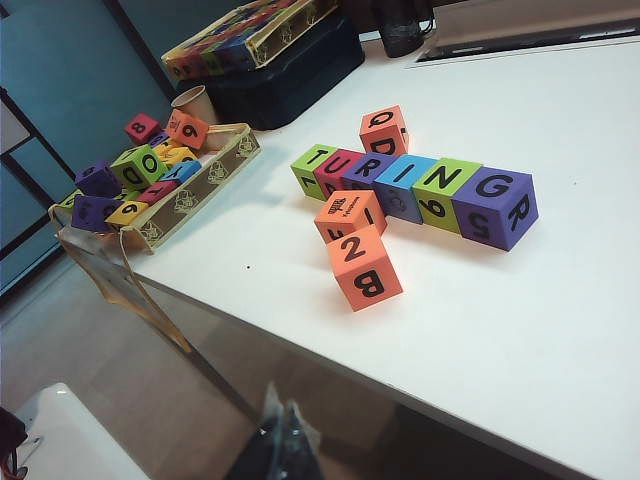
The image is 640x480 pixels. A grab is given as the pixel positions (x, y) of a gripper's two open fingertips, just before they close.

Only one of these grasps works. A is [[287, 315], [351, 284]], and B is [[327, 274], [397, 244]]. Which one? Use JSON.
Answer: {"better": "B", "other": "finger_hits_object"}

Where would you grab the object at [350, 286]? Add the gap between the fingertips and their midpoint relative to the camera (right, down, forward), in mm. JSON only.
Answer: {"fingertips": [[331, 286], [401, 256]], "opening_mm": 72, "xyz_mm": [39, 32, 432]}

